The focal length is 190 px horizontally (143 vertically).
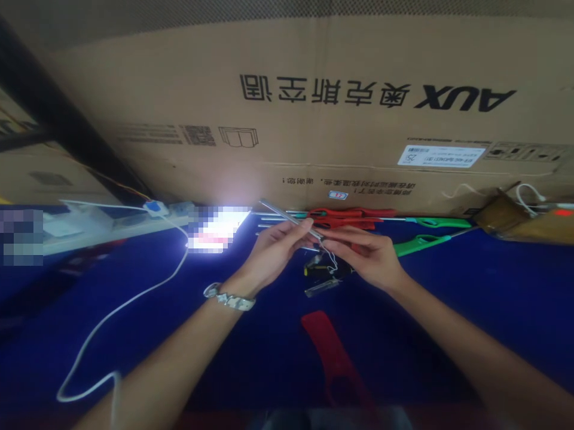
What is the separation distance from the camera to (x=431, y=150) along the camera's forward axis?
1.024 feet

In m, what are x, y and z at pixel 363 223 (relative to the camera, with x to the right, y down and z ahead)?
(0.171, 0.024, 0.410)

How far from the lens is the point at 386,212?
0.451 m

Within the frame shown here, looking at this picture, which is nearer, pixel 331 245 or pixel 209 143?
pixel 331 245

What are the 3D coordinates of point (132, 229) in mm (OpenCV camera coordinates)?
(-298, 37, 421)

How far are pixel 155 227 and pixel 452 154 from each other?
592 mm

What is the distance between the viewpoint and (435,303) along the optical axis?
20.8 cm

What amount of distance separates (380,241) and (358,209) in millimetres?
241

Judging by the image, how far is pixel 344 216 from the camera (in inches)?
16.90

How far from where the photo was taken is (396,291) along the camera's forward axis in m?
0.222

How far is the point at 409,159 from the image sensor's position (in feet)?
1.080

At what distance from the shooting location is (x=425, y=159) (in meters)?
0.326

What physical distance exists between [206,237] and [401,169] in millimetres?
440

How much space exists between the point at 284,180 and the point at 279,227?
0.177m

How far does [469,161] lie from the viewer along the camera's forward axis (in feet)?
1.045

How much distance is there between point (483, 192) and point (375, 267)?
0.407 meters

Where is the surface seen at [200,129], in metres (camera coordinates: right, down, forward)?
(-0.140, -0.185, 0.338)

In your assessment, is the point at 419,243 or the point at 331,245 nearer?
the point at 331,245

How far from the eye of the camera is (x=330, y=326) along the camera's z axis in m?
0.258

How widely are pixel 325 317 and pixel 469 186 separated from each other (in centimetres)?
45.0
